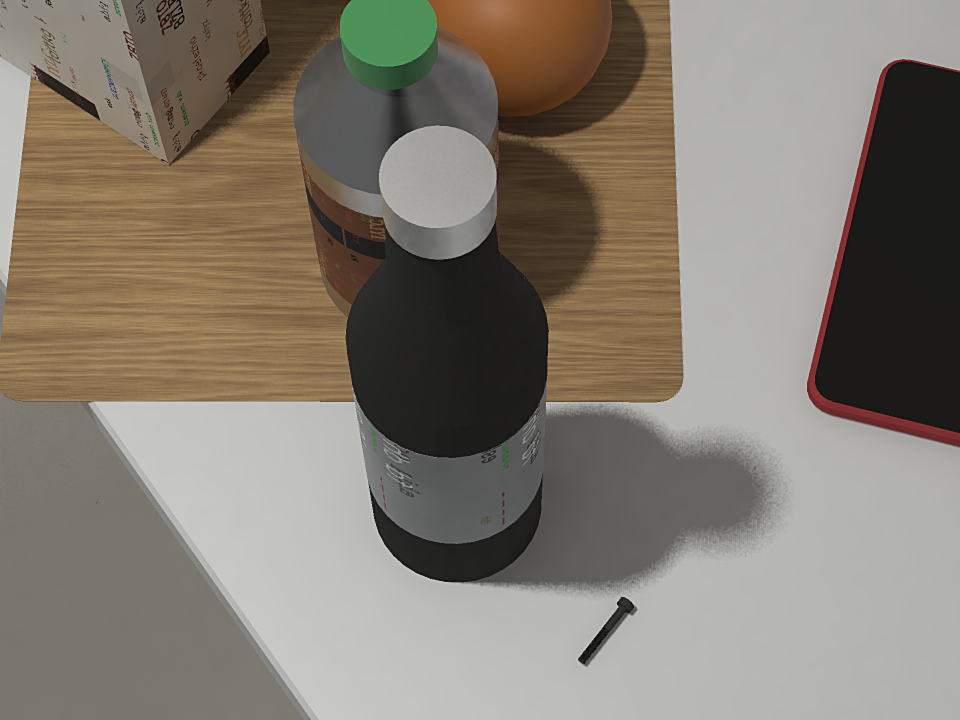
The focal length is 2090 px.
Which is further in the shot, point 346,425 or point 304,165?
point 346,425

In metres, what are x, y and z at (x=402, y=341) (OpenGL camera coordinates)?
(-0.022, 0.005, -0.584)

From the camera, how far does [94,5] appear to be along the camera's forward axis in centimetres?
71.8

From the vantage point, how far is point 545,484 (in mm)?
744

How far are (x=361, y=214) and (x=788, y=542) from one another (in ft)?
0.626

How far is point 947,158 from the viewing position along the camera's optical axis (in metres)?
0.788

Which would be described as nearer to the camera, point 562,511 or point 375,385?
point 375,385

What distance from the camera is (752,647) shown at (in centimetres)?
71.8

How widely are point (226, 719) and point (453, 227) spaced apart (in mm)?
909

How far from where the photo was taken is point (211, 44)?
2.540 ft

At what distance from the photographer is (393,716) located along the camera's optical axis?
2.325 feet

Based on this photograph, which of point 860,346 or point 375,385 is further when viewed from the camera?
point 860,346

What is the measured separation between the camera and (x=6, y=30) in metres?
0.794

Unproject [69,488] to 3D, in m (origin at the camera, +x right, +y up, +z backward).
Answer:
(-0.285, -0.089, -1.449)

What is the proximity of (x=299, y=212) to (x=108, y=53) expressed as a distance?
3.74 inches

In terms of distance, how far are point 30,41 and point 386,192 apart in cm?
30.5

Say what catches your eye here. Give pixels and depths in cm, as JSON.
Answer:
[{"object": "bolt", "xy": [607, 628], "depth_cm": 71.7}]

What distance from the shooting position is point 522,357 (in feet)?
1.967
